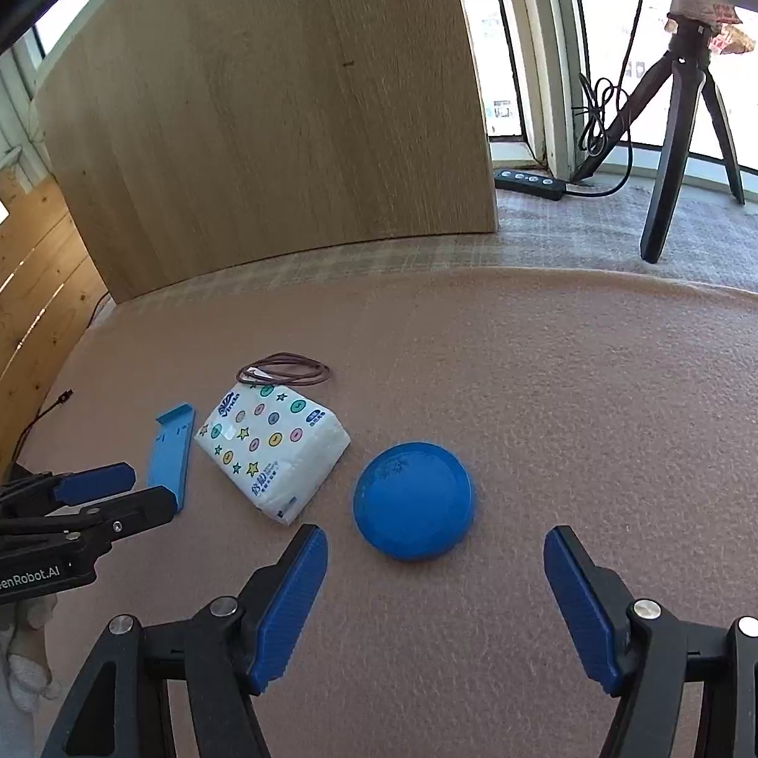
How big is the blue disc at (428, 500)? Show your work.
Physical span ≈ 5.0 cm
Edge pixels: (353, 504), (473, 498)
Span in the image = √((473 - 353)² + (504 - 498)²) = 120 px
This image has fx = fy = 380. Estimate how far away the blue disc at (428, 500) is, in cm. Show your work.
Depth = focal length · physical span / span in the image = 380 · 5.0 / 120 = 15.8 cm
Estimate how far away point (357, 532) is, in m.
0.163
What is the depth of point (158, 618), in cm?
15.7
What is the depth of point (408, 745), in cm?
11.2
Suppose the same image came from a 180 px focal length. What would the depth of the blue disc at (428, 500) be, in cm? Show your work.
Depth = focal length · physical span / span in the image = 180 · 5.0 / 120 = 7.5 cm
